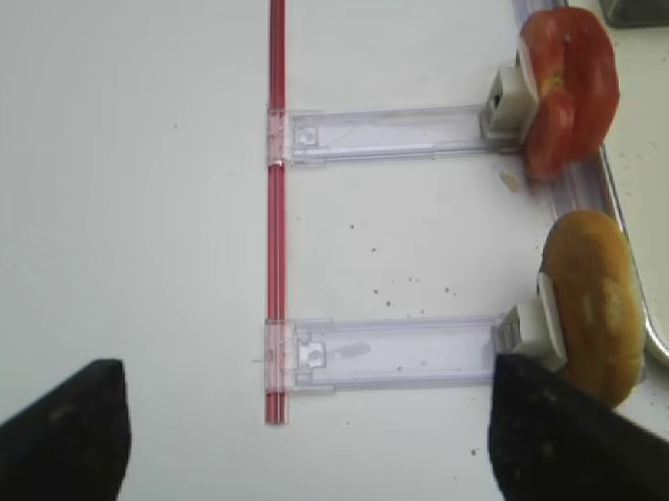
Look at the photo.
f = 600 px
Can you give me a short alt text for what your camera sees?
Two food-like items, one red and one golden brown, sit at the ends of clear plastic strips on a white surface, with dark gripper fingers at the bottom.
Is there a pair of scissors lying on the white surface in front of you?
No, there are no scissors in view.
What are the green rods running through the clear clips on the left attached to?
The rods are red, not green; they're held by the clear plastic clips.
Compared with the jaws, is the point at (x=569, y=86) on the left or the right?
right
